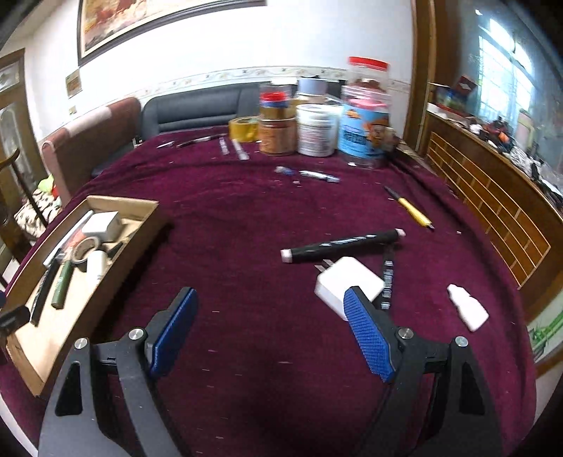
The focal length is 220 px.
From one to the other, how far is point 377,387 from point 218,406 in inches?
4.98

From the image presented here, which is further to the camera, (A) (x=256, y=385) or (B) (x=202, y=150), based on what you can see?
(B) (x=202, y=150)

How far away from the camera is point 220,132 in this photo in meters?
0.591

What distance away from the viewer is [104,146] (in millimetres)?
1097

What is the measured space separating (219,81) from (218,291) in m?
1.666

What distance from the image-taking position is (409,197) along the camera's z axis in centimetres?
31.8

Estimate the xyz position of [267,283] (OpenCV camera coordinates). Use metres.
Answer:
(-0.002, 0.053, 0.212)

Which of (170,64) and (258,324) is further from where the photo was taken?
(170,64)

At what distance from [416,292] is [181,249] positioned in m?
0.278

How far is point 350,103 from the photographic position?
330 millimetres

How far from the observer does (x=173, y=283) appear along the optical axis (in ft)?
0.693

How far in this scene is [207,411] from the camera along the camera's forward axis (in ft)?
0.388

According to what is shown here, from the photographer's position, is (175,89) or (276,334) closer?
(276,334)

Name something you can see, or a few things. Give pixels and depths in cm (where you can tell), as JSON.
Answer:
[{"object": "white charger plug", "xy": [347, 281]}, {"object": "dark maroon cloth", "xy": [246, 218], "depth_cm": 28.9}, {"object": "yellow utility knife", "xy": [411, 208], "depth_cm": 28.7}, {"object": "thin black strip", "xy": [387, 277], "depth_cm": 19.2}, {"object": "small white bottle", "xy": [468, 306]}]

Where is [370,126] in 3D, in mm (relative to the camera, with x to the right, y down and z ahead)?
(183, -191, 333)

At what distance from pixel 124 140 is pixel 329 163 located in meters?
1.612

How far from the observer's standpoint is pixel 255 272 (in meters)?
0.223

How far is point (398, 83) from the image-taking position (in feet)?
3.899
